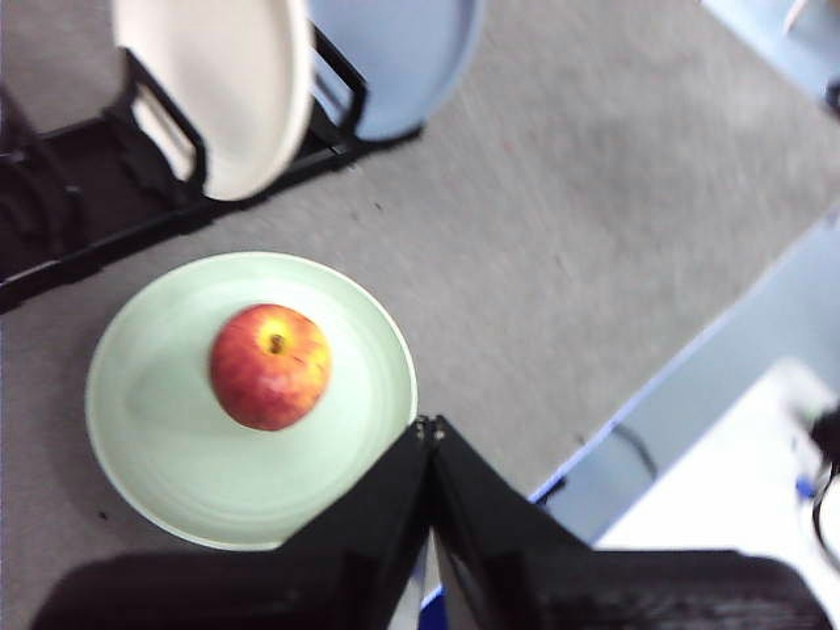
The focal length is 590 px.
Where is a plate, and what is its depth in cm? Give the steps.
Position in the image: (223, 484)
Endpoints: (130, 503), (352, 281)
Apparent span = sqrt((352 - 130)**2 + (503 - 281)**2) = 314 px
True span ~ 19.5 cm
Depth = focal length * true span / apparent span = 590 * 19.5 / 314 = 36.6 cm
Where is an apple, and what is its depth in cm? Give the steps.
Position in the image: (269, 355)
Endpoints: (224, 409), (312, 321)
Apparent span = sqrt((312 - 224)**2 + (409 - 321)**2) = 124 px
True span ~ 7.4 cm
Depth = focal length * true span / apparent span = 590 * 7.4 / 124 = 35.2 cm
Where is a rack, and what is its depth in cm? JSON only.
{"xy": [109, 209], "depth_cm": 43.4}
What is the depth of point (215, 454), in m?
0.371
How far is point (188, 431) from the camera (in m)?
0.373
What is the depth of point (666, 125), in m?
0.674
